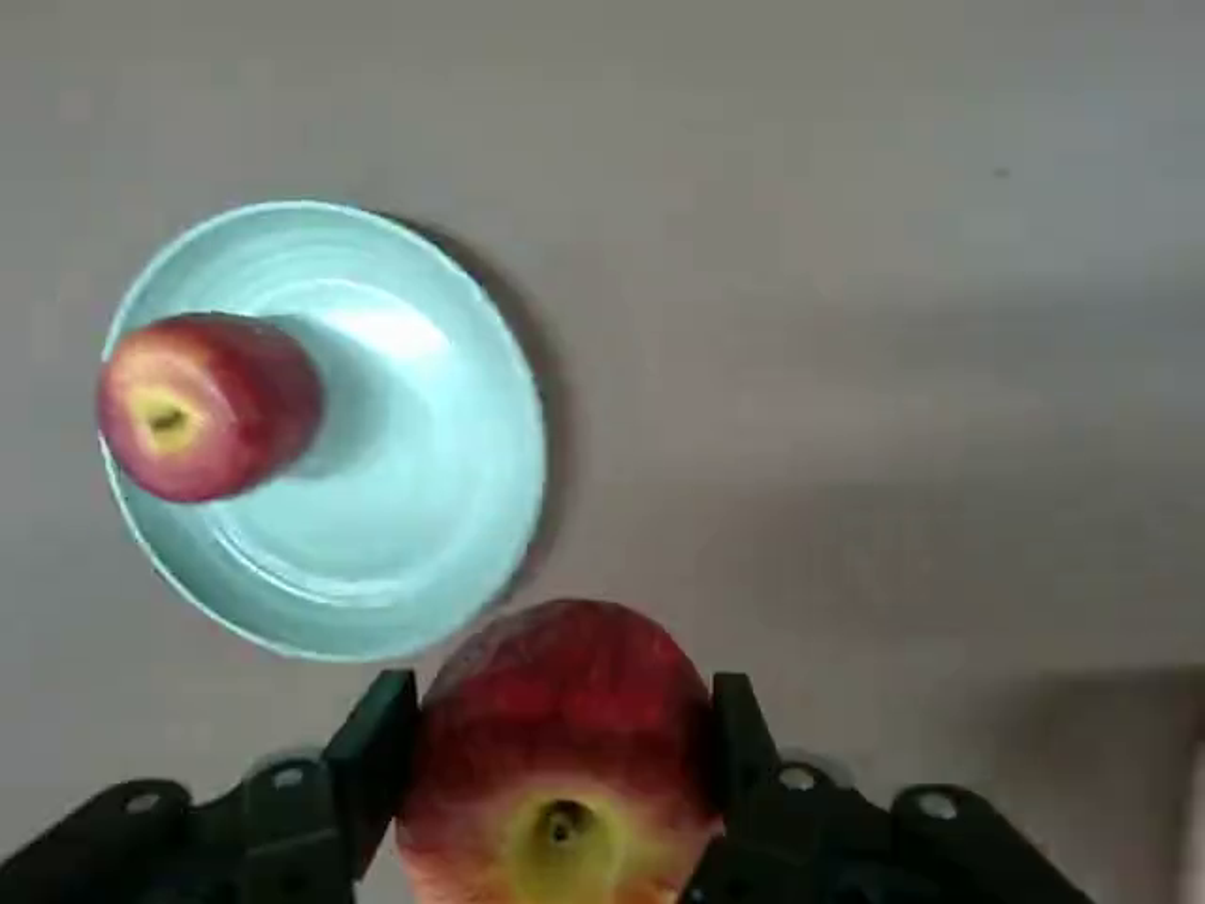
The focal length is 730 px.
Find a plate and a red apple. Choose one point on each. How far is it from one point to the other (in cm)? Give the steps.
Plate: at (369, 550), depth ≈ 32.9 cm
Red apple: at (208, 396), depth ≈ 25.7 cm
Difference in the image plane ≈ 7.2 cm
Depth difference = 32.9 − 25.7 = 7.2 cm
Distance = √(difference in the image plane² + depth difference²) = √(7.2² + 7.2²) = 10.2 cm
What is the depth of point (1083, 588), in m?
0.305
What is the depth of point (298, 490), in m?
0.327
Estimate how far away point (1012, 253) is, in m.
0.282
